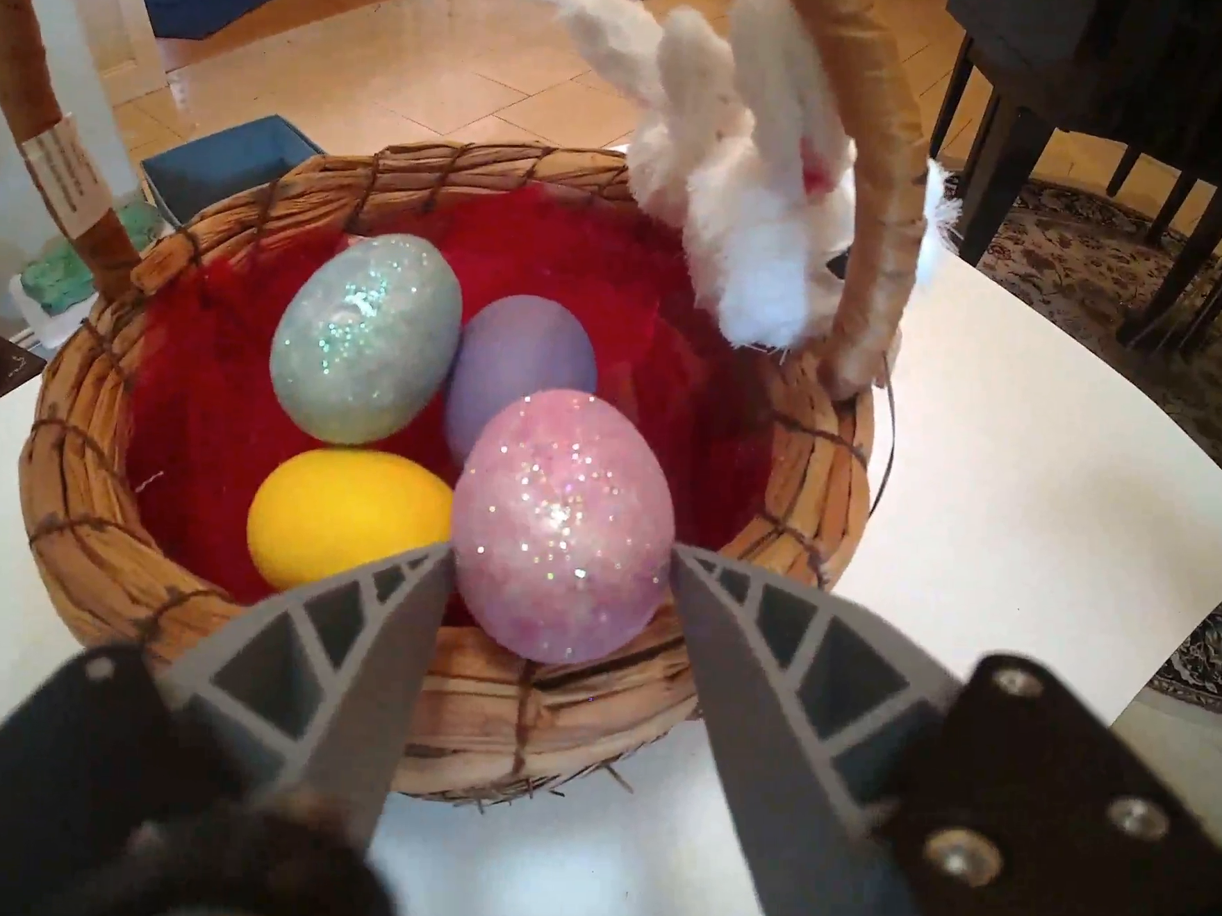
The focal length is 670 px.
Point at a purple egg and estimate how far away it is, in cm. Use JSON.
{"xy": [523, 353], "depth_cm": 16.6}
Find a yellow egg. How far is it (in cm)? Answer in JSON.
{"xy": [349, 515], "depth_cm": 14.5}
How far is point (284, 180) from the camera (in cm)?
23.8
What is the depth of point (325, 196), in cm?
24.3
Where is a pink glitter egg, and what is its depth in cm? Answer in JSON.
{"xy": [561, 528], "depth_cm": 12.0}
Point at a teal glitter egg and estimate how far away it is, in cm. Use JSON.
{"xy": [361, 341], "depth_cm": 14.9}
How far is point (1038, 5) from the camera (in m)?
1.012
